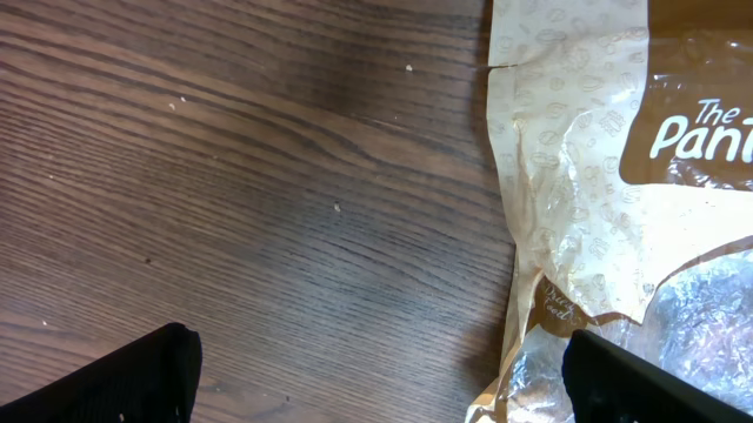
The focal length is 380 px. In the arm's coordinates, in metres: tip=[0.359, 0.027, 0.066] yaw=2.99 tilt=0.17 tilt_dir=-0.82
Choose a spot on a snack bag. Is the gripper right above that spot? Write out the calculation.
Snack bag: at (620, 111)
Spot straight below the gripper: (399, 233)
Offset right in the picture: about 0.066 m
Offset up in the picture: about 0.055 m
Picture right, in the arm's axes = (cos(yaw), sin(yaw)) = (cos(2.99), sin(2.99)) = (-0.989, 0.151)
Picture up, in the arm's axes = (-sin(yaw), cos(yaw)) = (-0.151, -0.989)
Move = offset right * picture right + offset up * picture up = 0.066 * (-0.989, 0.151) + 0.055 * (-0.151, -0.989) = (-0.074, -0.044) m
New position = tip + move = (0.359, 0.027) + (-0.074, -0.044) = (0.285, -0.017) m
Distance to move = sqrt((-0.074)^2 + (-0.044)^2) = 0.086 m
Lined up (within 0.02 m)? 0.086 >= 0.02, so no
